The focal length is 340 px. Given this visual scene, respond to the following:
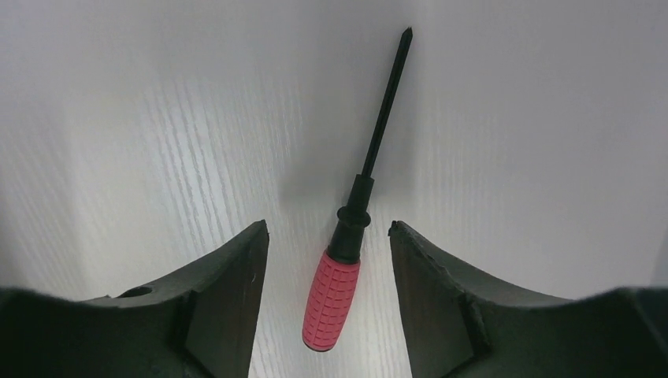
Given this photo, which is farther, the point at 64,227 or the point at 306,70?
the point at 64,227

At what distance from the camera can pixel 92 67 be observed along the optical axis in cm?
14.3

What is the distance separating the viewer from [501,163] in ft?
0.557

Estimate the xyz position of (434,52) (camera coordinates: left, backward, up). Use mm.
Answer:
(-45, -149, 60)

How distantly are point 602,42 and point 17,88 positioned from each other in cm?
25.5

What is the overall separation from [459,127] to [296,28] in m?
0.087

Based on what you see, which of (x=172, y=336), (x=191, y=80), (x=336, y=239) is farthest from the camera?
(x=336, y=239)

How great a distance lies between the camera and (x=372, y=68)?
150 mm

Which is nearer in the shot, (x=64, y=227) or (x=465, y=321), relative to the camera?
(x=465, y=321)

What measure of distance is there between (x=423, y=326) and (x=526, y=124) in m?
0.118

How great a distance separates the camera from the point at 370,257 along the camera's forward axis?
18.7 centimetres

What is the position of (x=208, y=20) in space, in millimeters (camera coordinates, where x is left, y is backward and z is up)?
(51, -139, 70)

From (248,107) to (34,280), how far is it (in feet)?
0.493

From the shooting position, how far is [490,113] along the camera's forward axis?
0.160 meters

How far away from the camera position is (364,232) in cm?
18.1

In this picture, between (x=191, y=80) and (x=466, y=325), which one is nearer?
(x=466, y=325)

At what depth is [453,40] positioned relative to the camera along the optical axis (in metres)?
0.147

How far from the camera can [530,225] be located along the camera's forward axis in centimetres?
18.4

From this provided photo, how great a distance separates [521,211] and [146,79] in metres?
0.194

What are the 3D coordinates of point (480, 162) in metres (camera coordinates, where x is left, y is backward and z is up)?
(-0.074, -0.169, 0.014)

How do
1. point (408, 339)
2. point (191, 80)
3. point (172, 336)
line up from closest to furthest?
point (172, 336)
point (408, 339)
point (191, 80)

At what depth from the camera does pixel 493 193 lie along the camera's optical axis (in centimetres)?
17.6

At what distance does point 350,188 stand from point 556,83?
107 millimetres
